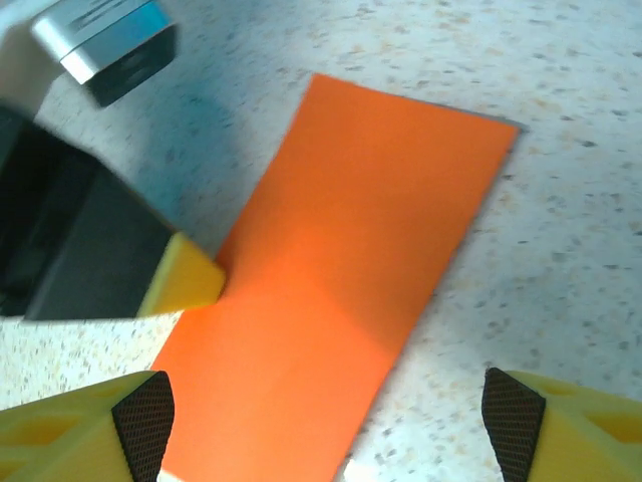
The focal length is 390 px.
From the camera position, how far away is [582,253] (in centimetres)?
12.8

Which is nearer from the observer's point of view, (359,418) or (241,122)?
(359,418)

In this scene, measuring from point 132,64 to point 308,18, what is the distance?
87mm

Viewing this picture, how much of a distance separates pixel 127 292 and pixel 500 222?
13.7 cm

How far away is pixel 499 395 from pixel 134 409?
0.08 m

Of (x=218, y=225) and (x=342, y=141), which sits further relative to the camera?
(x=218, y=225)

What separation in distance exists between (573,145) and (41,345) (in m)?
0.30

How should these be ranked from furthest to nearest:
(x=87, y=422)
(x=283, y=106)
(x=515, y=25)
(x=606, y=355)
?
(x=283, y=106), (x=515, y=25), (x=606, y=355), (x=87, y=422)

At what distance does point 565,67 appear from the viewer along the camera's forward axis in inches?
5.39

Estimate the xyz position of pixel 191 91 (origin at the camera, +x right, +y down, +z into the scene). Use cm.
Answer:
(-7.3, -8.5, 21.7)

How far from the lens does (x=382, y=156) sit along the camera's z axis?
0.16 meters

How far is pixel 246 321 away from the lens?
0.18m

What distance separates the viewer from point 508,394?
8.2 centimetres

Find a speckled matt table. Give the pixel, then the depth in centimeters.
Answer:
(562,252), 13.0 centimeters

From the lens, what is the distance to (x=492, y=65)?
0.15 meters

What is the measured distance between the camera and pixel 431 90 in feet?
0.52

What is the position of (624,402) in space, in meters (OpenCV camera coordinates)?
(0.055, 0.029, 0.071)

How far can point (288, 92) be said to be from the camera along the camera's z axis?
0.616 ft
